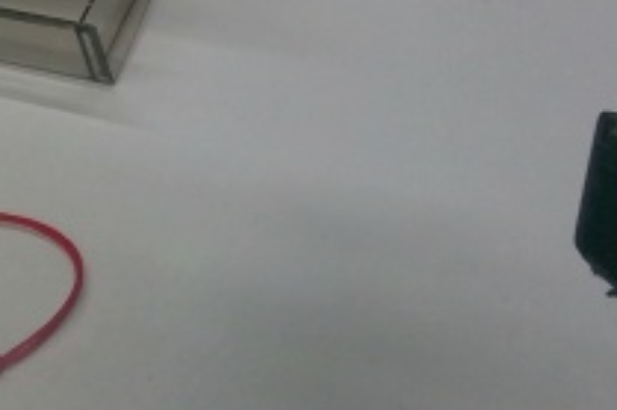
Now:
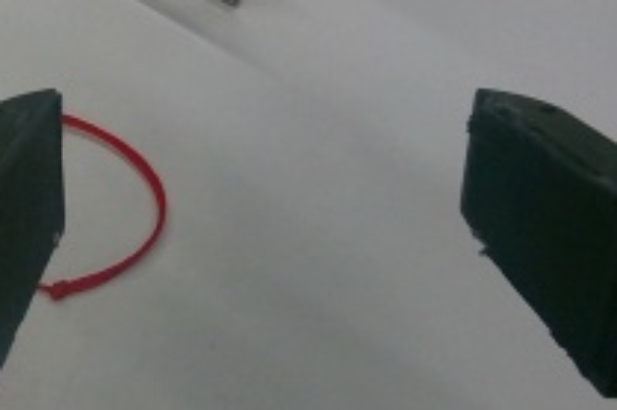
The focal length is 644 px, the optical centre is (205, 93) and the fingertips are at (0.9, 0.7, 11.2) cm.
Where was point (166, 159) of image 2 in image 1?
[77, 225]
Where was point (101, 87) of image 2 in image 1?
[6, 180]
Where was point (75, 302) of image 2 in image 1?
[10, 374]
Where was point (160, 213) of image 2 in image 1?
[78, 274]
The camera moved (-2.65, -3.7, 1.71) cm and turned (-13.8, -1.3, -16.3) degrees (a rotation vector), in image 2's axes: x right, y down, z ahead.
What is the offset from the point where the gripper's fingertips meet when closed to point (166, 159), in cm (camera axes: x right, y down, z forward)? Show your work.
Match in image 1: (77, 225)
Lens distortion: small
Corrected for the turn = (77, 225) rotated by (13.8, 1.3, 16.3) degrees = (84, 32)
Disparity in y = 32 - 159 = -127 px
Pixels from centre = 32 - 93 = -61 px
Depth = (focal length * move down - pixels from centre * move ahead) / disparity = (644 * (-3.7) - (-61) * 1.71) / (-127) = (-2382.8 - (-104.31)) / (-127) = -2278.49 / (-127) = 17.9 cm
Right of the camera = (x - centre x) * depth / focal length = (166 - 205) * 17.9 / 644 = -1.1 cm
Down from the camera = (y - centre y) * depth / focal length = (159 - 93) * 17.9 / 644 = 1.8 cm
Offset = (right, down, depth) - fingertips = (-1.1, 1.8, 17.9) - (0.9, 0.7, 11.2) = (-2.0, 1.1, 6.7) cm
Between the fingers? no
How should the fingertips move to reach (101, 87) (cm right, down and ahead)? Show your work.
Match in image 1: (6, 180)
Lens distortion: small
Corrected for the turn = (6, 180) rotated by (13.8, 1.3, 16.3) degrees = (26, -31)
Disparity in y = -31 - 87 = -118 px
Pixels from centre = -31 - 93 = -124 px
Depth = (focal length * move down - pixels from centre * move ahead) / disparity = (644 * (-3.7) - (-124) * 1.71) / (-118) = (-2382.8 - (-212.04)) / (-118) = -2170.76 / (-118) = 18.4 cm
Right of the camera = (x - centre x) * depth / focal length = (101 - 205) * 18.4 / 644 = -3.0 cm
Down from the camera = (y - centre y) * depth / focal length = (87 - 93) * 18.4 / 644 = -0.2 cm
Offset = (right, down, depth) - fingertips = (-3.0, -0.2, 18.4) - (0.9, 0.7, 11.2) = (-3.9, -0.9, 7.2) cm
Between the fingers? no
